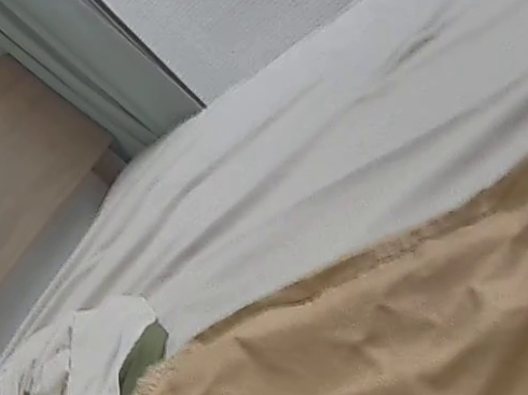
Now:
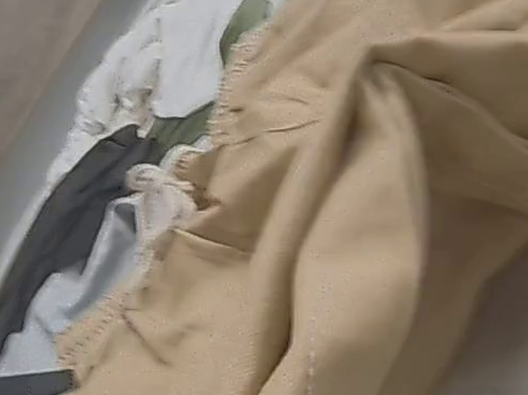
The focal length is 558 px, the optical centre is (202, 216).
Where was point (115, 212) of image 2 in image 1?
out of view
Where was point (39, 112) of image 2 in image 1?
out of view
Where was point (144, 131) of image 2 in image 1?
out of view
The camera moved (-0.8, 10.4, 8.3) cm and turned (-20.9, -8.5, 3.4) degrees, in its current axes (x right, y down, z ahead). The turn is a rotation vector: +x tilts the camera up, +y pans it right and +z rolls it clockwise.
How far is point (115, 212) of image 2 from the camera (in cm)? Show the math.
Match in image 1: out of view, so can't triangulate
Depth ≈ 42.9 cm
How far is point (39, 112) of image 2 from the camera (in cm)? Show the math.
Match in image 1: out of view, so can't triangulate
Depth ≈ 105.8 cm
